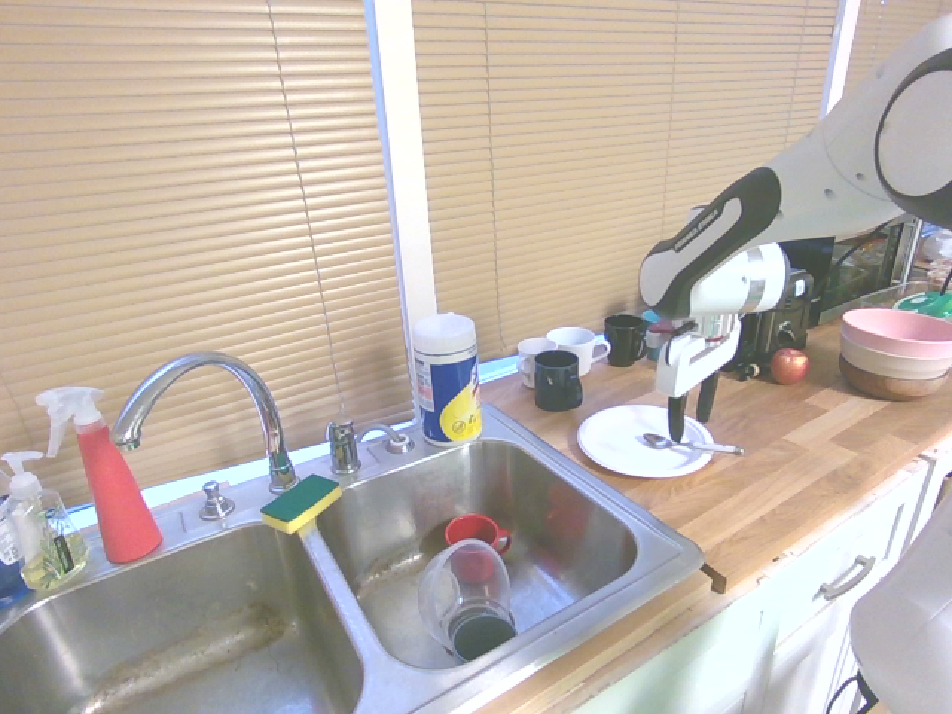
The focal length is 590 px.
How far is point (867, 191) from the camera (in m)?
0.486
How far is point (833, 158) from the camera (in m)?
0.489
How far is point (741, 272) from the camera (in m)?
0.697
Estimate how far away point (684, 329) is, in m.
0.816
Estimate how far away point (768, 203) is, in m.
0.543
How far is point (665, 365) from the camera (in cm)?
81.3
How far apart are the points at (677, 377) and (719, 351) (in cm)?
12.7
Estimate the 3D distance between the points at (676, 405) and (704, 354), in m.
0.084
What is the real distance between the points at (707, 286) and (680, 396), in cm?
21.0
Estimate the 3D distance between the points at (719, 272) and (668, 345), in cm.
13.5
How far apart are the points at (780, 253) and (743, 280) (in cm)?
5.9
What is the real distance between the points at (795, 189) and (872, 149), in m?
0.076
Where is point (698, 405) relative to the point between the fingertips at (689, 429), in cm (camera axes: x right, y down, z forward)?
2.3, -3.6, 2.3
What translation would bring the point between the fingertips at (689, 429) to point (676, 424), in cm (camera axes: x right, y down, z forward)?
-3.7, -1.2, -4.5
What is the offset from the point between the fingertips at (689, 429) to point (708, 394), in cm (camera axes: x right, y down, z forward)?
3.2, -5.4, 0.4
